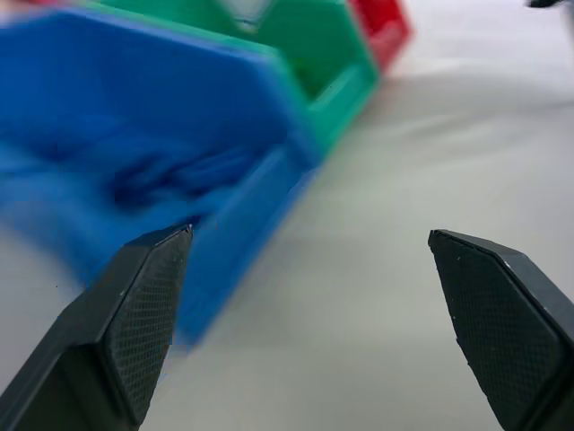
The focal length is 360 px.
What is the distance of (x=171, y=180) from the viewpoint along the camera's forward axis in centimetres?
20.3

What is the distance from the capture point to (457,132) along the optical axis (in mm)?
273

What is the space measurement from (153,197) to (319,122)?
10.2 cm

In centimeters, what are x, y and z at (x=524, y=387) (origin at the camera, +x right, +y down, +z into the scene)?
(4.3, 3.1, 6.3)

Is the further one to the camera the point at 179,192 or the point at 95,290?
the point at 179,192

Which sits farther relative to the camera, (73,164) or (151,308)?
(73,164)

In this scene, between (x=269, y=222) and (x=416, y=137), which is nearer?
(x=269, y=222)

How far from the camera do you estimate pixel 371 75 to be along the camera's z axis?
265 millimetres

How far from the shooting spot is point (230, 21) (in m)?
0.28

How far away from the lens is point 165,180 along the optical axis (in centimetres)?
20.3

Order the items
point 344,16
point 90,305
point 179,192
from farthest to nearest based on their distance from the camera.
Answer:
point 344,16, point 179,192, point 90,305

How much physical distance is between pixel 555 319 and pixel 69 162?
23.9 centimetres

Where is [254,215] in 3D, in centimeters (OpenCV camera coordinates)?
(-1.4, 0.0, 15.8)

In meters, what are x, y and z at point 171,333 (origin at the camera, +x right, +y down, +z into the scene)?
(-0.027, 0.028, 0.083)

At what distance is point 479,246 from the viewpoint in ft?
0.26

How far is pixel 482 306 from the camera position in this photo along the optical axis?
7.5 cm

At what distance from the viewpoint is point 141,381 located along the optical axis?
6.6 centimetres

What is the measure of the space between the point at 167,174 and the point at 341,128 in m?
0.11

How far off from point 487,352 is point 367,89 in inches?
8.69

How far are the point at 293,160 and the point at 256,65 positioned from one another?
0.05 metres

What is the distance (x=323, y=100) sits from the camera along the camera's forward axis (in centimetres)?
21.6

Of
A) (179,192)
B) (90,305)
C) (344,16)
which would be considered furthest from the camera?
(344,16)
